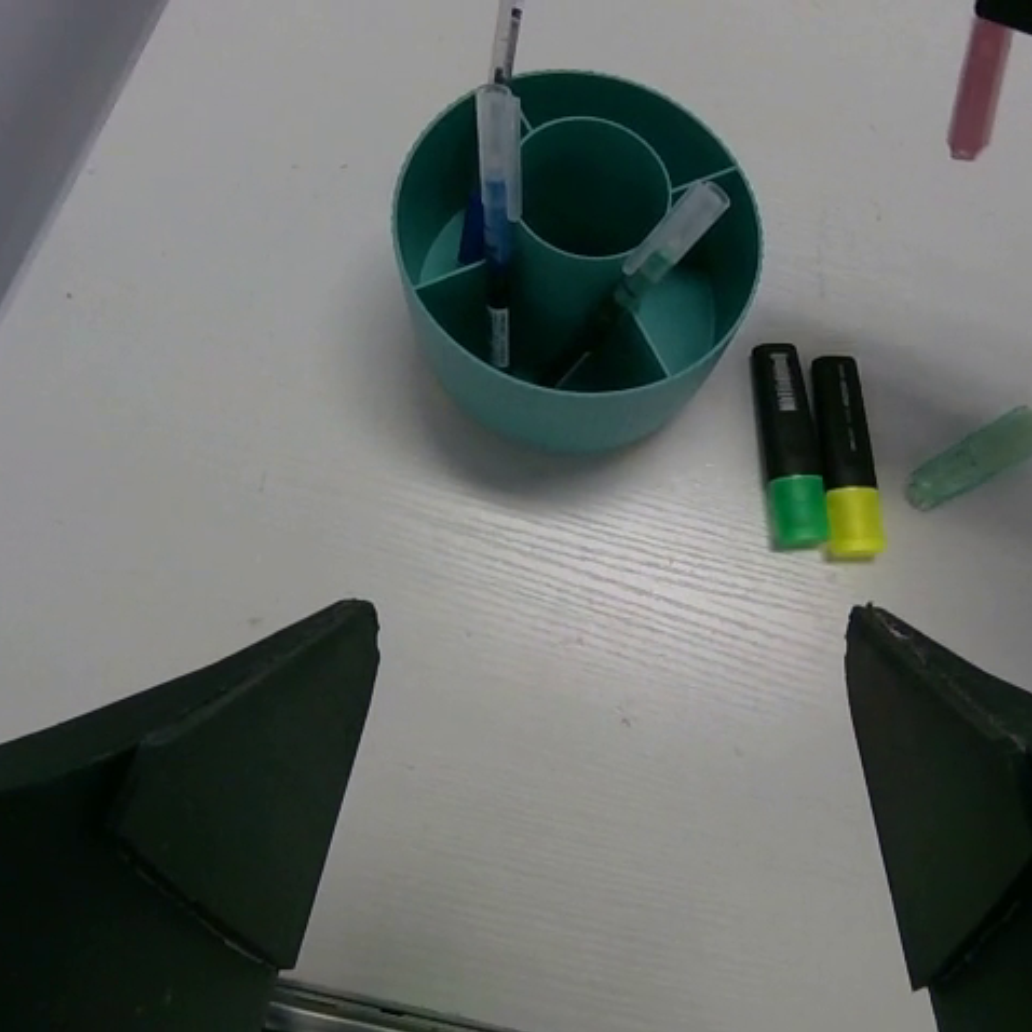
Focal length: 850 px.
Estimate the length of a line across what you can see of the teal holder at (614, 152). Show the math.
Actual size ≈ 15.9 cm
Opposite edges: (468, 412), (661, 97)
Size in pixels = √((661 − 468)² + (412 − 97)²) = 369 px
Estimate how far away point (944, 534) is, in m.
0.434
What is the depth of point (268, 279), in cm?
41.2
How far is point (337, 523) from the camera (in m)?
0.388
